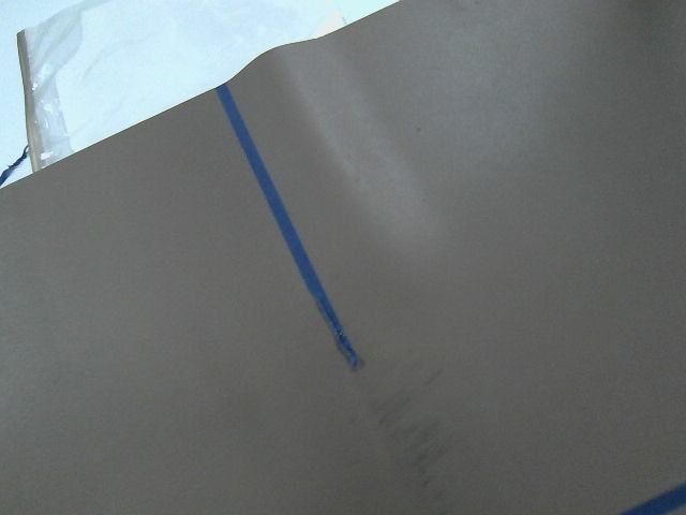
Seen from the camera, the spot at pixel (522, 214) lies at a depth of 0.341 m.
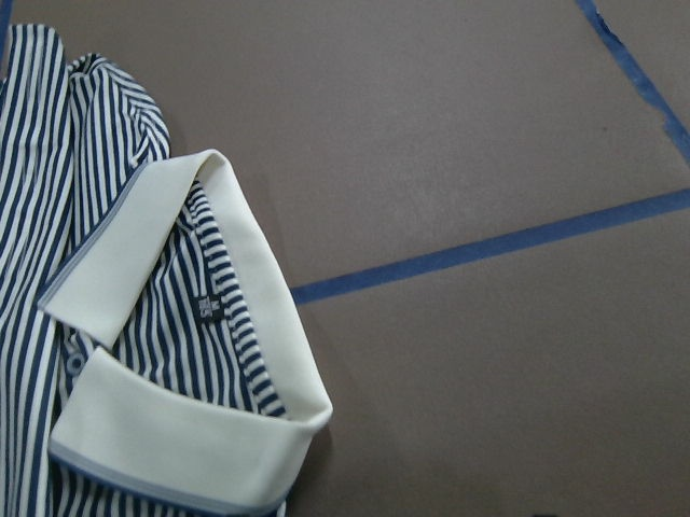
Seen from the camera, the spot at pixel (512, 305) lies at a depth of 0.231 m.
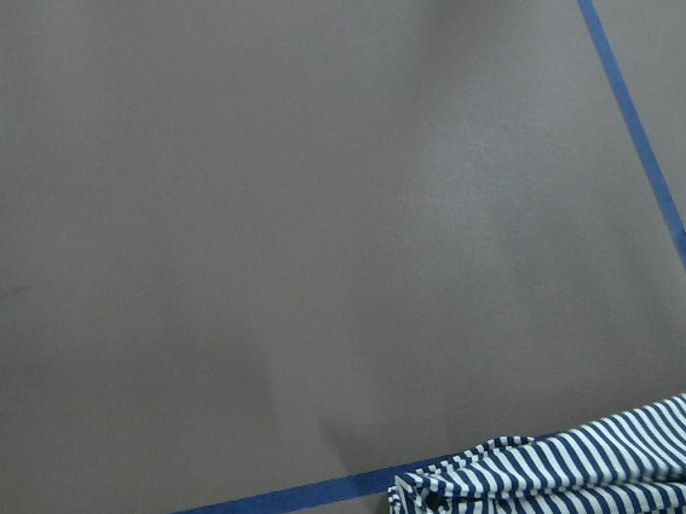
Seen from the camera, the spot at pixel (294, 47) lies at a depth of 0.334 m.
